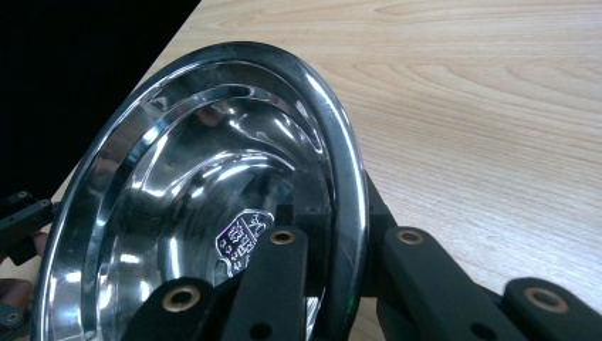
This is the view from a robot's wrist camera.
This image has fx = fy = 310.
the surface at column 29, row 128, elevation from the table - 3.6 cm
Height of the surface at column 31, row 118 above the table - 4.1 cm
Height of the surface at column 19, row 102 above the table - 6.3 cm
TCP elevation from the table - 5.2 cm
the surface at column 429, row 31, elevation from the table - 0.0 cm
